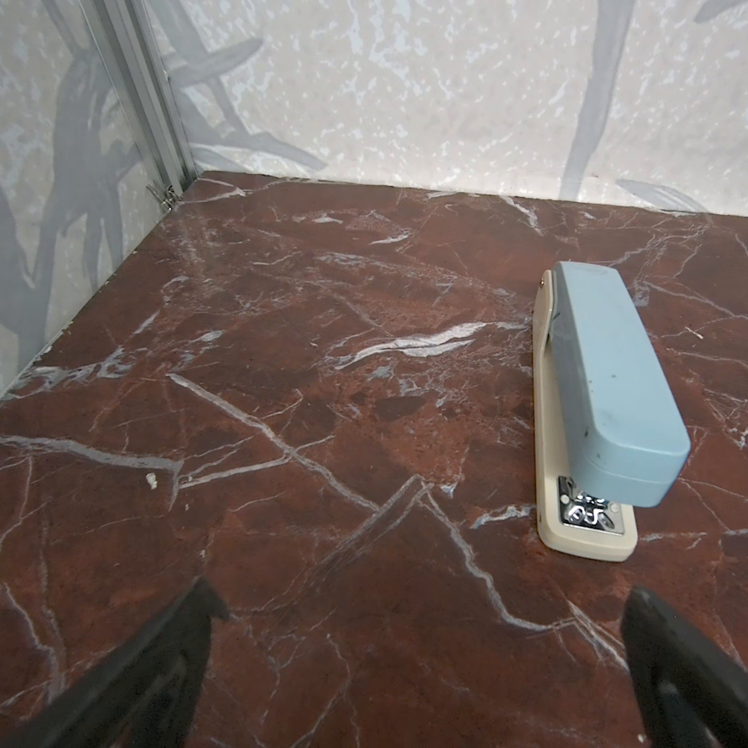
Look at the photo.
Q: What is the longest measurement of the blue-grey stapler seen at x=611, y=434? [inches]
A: 5.5 inches.
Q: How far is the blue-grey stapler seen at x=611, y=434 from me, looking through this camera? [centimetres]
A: 14.1 centimetres.
